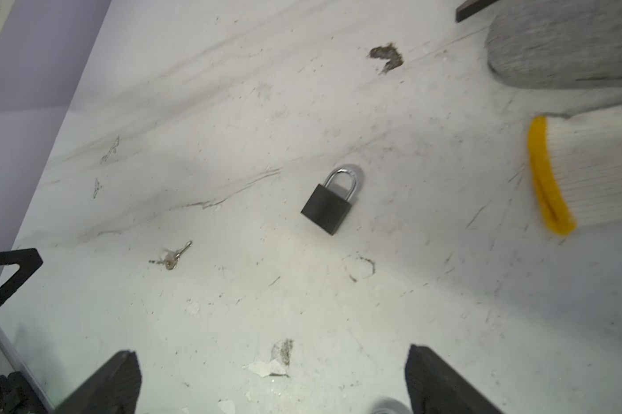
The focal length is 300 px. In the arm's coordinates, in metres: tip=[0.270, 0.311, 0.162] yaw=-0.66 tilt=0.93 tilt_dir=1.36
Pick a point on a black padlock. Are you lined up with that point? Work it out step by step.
Black padlock: pixel (330, 203)
Spot straight below the gripper: (368, 329)
Gap right in the image ≈ -0.016 m
Gap up in the image ≈ 0.088 m
Image right, in the arm's axes = (cos(yaw), sin(yaw)) = (cos(-0.66), sin(-0.66)) = (0.790, -0.613)
Image up, in the arm's axes = (-sin(yaw), cos(yaw)) = (0.613, 0.790)
Move = gap right * image right + gap up * image up = -0.016 * (0.790, -0.613) + 0.088 * (0.613, 0.790) = (0.041, 0.079) m
Target = tip + move = (0.270, 0.311) + (0.041, 0.079) = (0.311, 0.390) m
Length of the move = sqrt(0.041^2 + 0.079^2) = 0.089 m
Lined up (within 0.02 m)? 0.089 >= 0.02, so no
